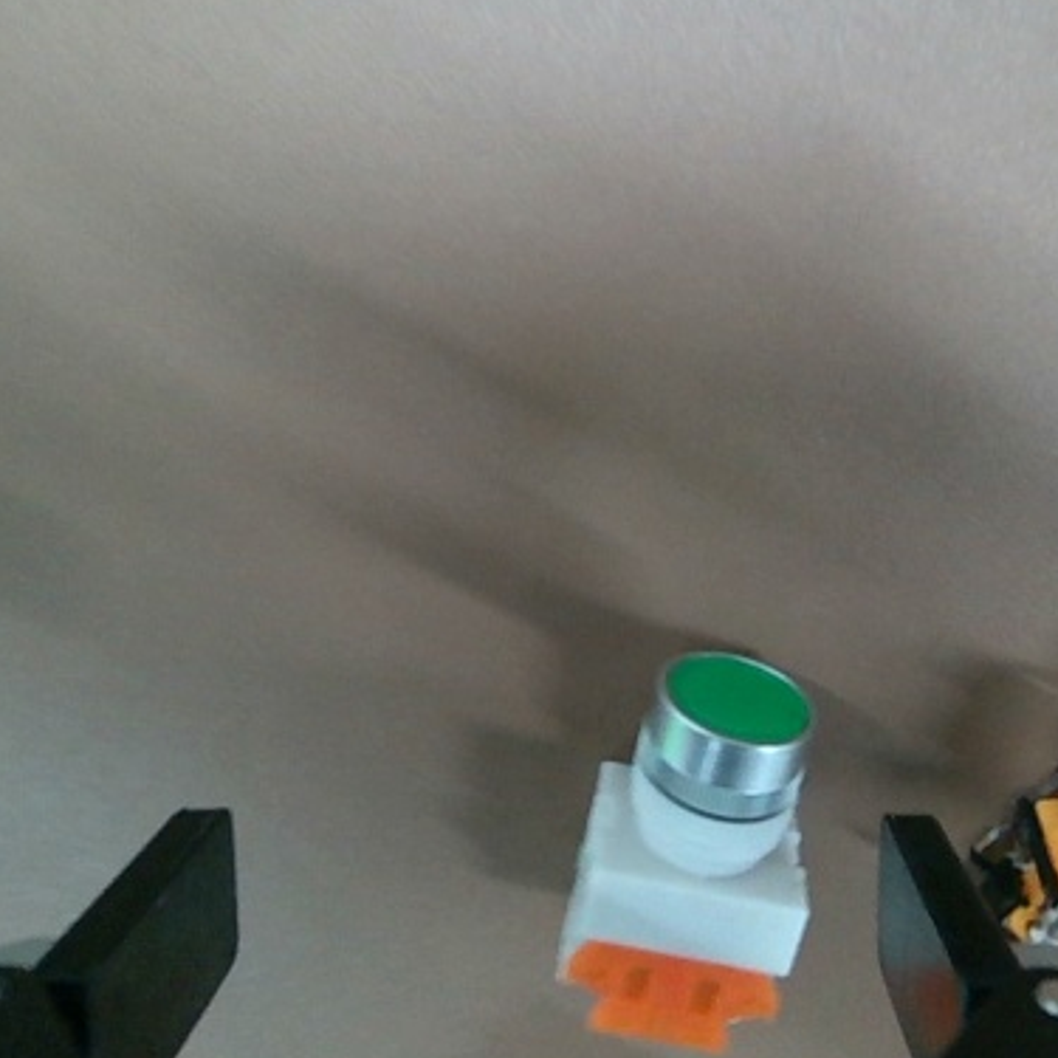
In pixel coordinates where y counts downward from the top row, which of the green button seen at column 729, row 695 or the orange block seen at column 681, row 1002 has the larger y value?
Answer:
the orange block
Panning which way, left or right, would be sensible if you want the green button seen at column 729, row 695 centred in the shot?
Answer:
right
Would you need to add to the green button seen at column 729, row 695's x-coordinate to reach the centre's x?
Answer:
no
